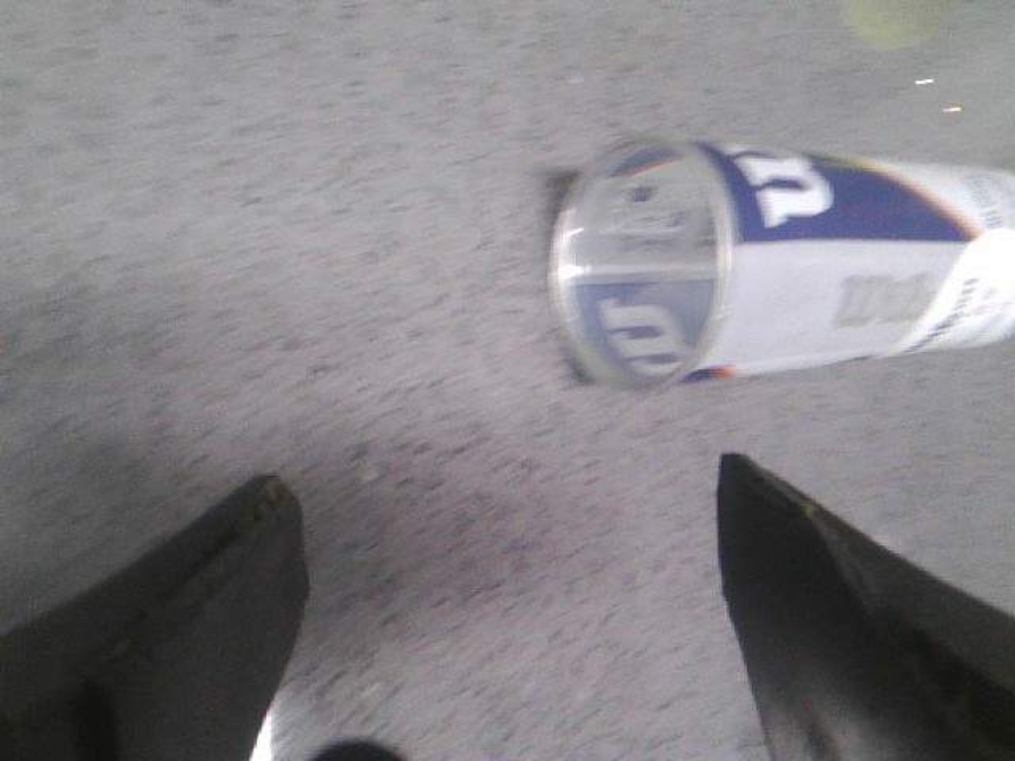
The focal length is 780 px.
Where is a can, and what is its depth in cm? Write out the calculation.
Location: (812, 281)
Endpoints: (782, 149), (782, 370)
Apparent span = 370 - 149 = 221 px
Real span: about 6.8 cm
Depth = focal length * real span / apparent span = 780 * 6.8 / 221 = 24.0 cm
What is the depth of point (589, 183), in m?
0.253
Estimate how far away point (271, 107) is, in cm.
23.0
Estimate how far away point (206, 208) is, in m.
0.212
